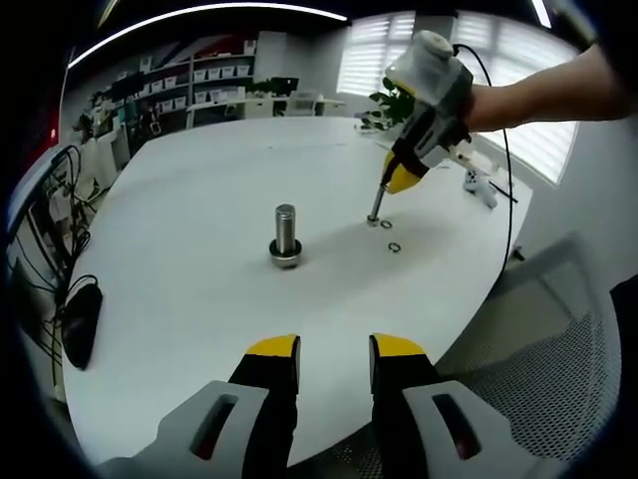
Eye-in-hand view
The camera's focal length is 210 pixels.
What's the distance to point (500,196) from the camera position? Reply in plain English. Point (500,196) lies at roughly 60.6cm from the camera.
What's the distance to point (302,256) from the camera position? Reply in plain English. Point (302,256) lies at roughly 24.5cm from the camera.
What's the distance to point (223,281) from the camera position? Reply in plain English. Point (223,281) lies at roughly 20.1cm from the camera.
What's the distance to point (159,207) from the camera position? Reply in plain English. Point (159,207) lies at roughly 27.9cm from the camera.
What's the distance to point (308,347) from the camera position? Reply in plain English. Point (308,347) lies at roughly 16.5cm from the camera.
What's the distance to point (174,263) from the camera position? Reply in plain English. Point (174,263) lies at roughly 20.3cm from the camera.
